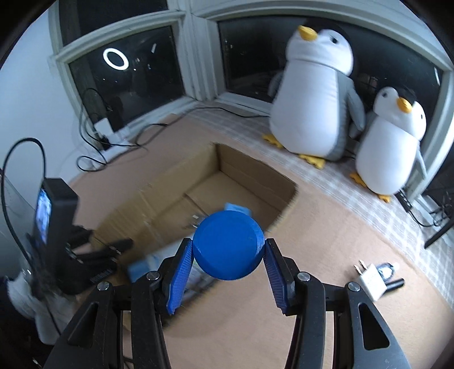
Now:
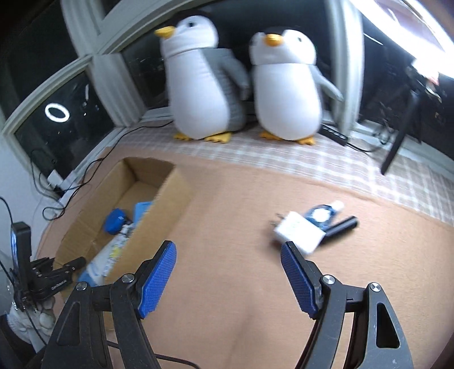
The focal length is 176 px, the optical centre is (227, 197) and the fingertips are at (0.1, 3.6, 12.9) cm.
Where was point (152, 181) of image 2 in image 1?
[242, 181]
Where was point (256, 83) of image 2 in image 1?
[370, 129]
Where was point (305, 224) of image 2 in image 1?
[378, 277]
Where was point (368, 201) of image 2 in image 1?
[411, 269]
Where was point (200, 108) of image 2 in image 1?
[312, 125]
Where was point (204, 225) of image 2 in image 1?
[297, 251]
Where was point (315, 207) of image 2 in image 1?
[383, 263]
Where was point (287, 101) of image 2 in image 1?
[390, 162]
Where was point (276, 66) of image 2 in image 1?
[395, 128]
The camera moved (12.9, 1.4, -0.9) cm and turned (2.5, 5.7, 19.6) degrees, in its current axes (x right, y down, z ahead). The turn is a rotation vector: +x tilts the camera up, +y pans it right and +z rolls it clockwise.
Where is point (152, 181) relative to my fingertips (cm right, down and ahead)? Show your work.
Same point in image 1: (242, 181)
Lens distortion: too large to triangulate
Depth by eye ≈ 30.3 cm
Right of the camera ≈ -13.9 cm
Down from the camera ≈ -2.9 cm
From the fingertips = (right, down, depth) − fingertips = (-13.9, -2.9, 30.3) − (0.1, 3.6, 12.9) = (-14.0, -6.5, 17.4) cm
Would the fingertips close on that exact spot? no
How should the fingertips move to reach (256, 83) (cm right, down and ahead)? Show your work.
Same point in image 1: (370, 129)
Lens distortion: too large to triangulate
Depth by eye ≈ 25.2 cm
Right of the camera ≈ 4.9 cm
Down from the camera ≈ -19.6 cm
From the fingertips = (right, down, depth) − fingertips = (4.9, -19.6, 25.2) − (0.1, 3.6, 12.9) = (4.8, -23.2, 12.3) cm
Would the fingertips close on that exact spot? no
